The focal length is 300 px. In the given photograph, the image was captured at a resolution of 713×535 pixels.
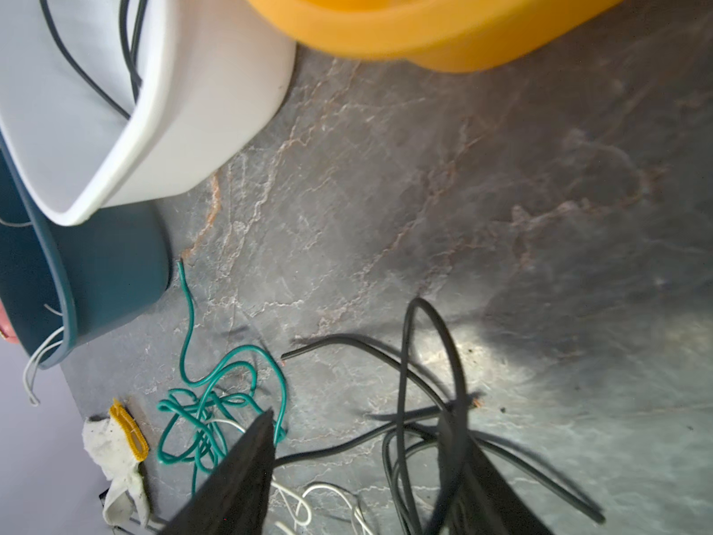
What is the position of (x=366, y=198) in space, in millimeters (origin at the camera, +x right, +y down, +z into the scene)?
(4, -28, 129)

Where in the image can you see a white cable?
(319,485)

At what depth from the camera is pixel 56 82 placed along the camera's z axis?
0.548ft

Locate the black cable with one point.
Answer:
[403, 370]

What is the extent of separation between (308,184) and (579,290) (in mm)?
115

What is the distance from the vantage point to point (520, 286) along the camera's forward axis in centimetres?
10.7

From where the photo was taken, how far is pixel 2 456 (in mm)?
436

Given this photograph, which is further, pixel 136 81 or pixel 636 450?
pixel 136 81

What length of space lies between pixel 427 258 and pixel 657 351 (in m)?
0.075

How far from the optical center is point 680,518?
0.329ft

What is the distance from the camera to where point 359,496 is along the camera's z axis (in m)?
0.179

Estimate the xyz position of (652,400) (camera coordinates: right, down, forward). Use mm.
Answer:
(94, 39, 96)

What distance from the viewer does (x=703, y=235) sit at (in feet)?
0.265

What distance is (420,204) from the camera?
11.8 centimetres

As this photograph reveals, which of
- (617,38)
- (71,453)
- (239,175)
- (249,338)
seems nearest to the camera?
(617,38)

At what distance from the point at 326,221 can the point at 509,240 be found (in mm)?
78

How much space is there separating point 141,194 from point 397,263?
0.125 m

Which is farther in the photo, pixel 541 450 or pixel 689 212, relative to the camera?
pixel 541 450

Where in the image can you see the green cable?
(191, 306)

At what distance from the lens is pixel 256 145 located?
0.153 metres
